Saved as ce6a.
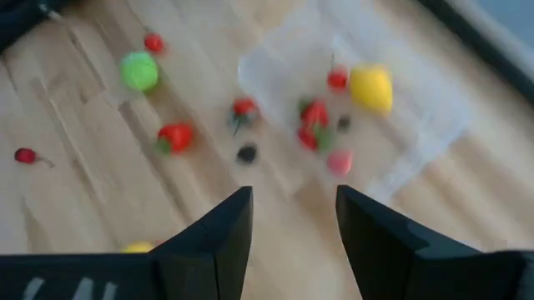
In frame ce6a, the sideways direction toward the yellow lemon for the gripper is right.
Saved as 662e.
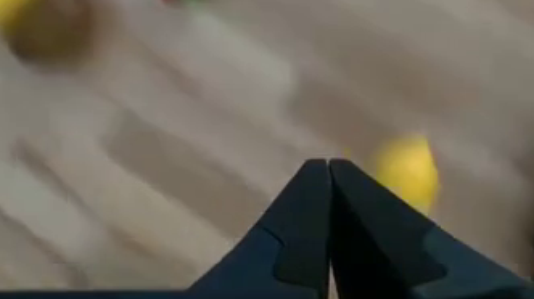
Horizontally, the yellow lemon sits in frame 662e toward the right.
